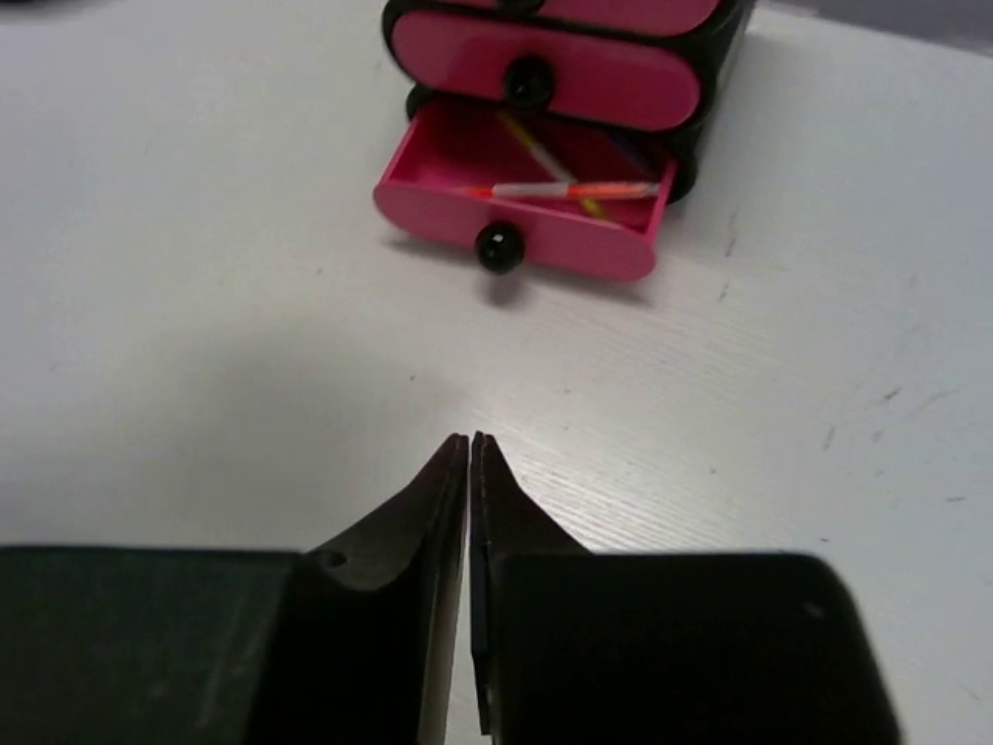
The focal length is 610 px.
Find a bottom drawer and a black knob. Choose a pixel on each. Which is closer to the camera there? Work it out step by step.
Bottom drawer: at (460, 146), depth: about 42.2 cm
Black knob: at (498, 241), depth: about 35.1 cm
Depths: 35.1 < 42.2
Answer: black knob
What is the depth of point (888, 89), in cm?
42.5
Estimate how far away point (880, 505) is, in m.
0.308
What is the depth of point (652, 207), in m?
0.384
